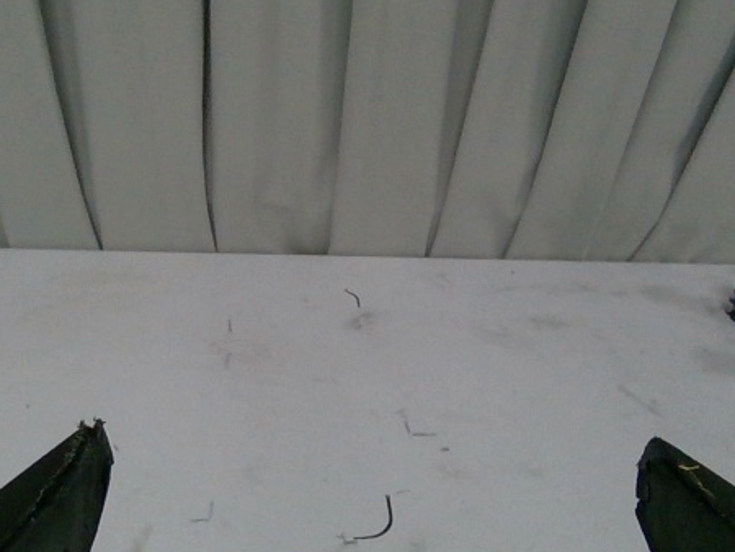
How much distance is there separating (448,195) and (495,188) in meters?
0.047

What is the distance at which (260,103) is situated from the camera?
1.916 ft

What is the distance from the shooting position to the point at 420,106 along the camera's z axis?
599 mm

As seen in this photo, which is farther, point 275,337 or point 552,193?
point 552,193

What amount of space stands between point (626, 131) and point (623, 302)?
166 mm

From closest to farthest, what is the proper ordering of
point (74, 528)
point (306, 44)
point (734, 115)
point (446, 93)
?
point (74, 528), point (306, 44), point (446, 93), point (734, 115)

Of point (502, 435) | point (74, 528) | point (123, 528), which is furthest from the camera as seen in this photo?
point (502, 435)

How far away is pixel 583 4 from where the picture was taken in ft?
1.902

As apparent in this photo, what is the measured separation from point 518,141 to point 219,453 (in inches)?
15.83

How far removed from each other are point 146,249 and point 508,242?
384mm

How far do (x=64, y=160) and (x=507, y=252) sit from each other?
1.506 ft

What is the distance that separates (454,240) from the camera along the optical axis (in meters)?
0.702

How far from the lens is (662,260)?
751 millimetres

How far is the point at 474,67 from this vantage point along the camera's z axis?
1.951ft

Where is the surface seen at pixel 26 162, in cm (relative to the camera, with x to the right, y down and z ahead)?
(-31.7, -10.6, 58.2)

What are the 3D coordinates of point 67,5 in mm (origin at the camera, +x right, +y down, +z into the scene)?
(-247, -223, 519)

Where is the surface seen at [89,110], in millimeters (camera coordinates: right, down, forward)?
(-249, -149, 565)

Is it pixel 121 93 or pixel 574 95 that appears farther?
pixel 574 95

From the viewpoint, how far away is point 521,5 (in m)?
0.560

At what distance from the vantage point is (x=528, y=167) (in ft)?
2.158

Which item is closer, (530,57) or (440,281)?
(530,57)

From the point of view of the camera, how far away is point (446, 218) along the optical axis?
681 millimetres

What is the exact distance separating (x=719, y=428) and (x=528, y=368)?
0.474ft
